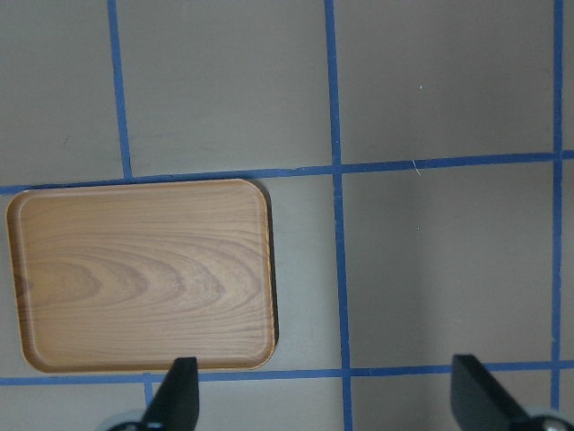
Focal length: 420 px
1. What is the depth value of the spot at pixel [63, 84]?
Approximately 0.481m
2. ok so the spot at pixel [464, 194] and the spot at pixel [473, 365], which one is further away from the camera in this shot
The spot at pixel [464, 194]
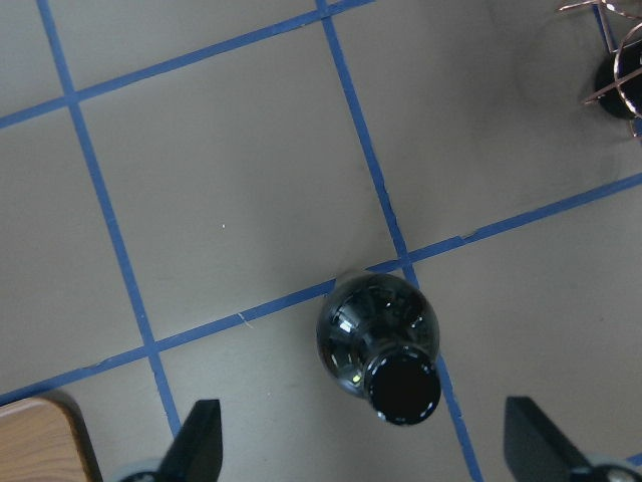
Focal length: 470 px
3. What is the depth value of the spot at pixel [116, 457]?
Approximately 0.418m
